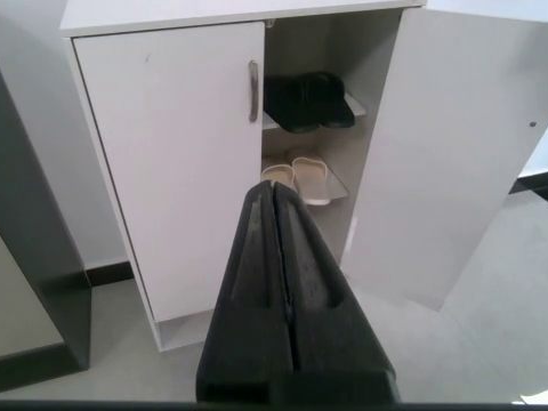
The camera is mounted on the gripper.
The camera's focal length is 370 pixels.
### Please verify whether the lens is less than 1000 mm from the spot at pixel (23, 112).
yes

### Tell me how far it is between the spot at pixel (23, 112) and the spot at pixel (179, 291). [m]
0.456

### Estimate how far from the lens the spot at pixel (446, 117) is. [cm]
60.7

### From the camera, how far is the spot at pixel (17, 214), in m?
0.579

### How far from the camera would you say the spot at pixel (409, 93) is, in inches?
24.0

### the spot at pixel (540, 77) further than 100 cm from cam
no

